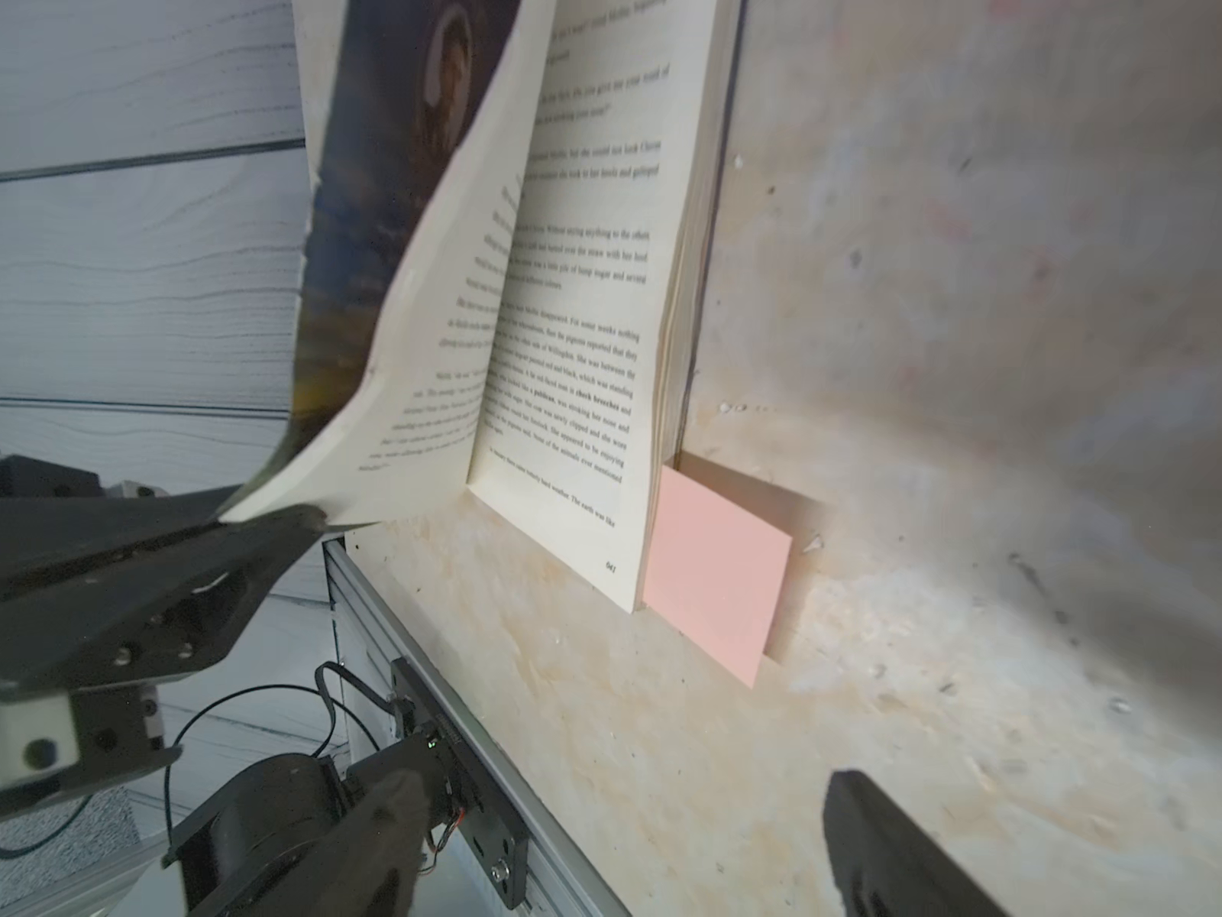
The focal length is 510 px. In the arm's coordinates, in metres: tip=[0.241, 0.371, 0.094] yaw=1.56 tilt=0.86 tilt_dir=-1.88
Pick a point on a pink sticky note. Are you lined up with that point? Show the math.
Pink sticky note: pixel (719, 555)
Where the gripper would land, going straight down: (848, 631)
Offset right in the picture ≈ -0.044 m
Offset up in the picture ≈ 0.009 m
Picture right, in the arm's axes = (cos(yaw), sin(yaw)) = (cos(1.56), sin(1.56)) = (0.011, 1.000)
Picture up, in the arm's axes = (-sin(yaw), cos(yaw)) = (-1.000, 0.011)
Move = offset right * picture right + offset up * picture up = -0.044 * (0.011, 1.000) + 0.009 * (-1.000, 0.011) = (-0.009, -0.044) m
New position = tip + move = (0.241, 0.371) + (-0.009, -0.044) = (0.232, 0.327) m
Length of the move = sqrt((-0.009)^2 + (-0.044)^2) = 0.045 m
Lined up (within 0.02 m)? 0.045 >= 0.02, so no
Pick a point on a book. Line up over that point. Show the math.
Book: pixel (546, 390)
Where the gripper would land, going straight down: (848, 631)
Offset right in the picture ≈ -0.141 m
Offset up in the picture ≈ 0.055 m
Picture right, in the arm's axes = (cos(yaw), sin(yaw)) = (cos(1.56), sin(1.56)) = (0.011, 1.000)
Picture up, in the arm's axes = (-sin(yaw), cos(yaw)) = (-1.000, 0.011)
Move = offset right * picture right + offset up * picture up = -0.141 * (0.011, 1.000) + 0.055 * (-1.000, 0.011) = (-0.057, -0.140) m
New position = tip + move = (0.241, 0.371) + (-0.057, -0.140) = (0.184, 0.231) m
Length of the move = sqrt((-0.057)^2 + (-0.140)^2) = 0.151 m
Already lined up (within 0.02 m)? 0.151 >= 0.02, so no
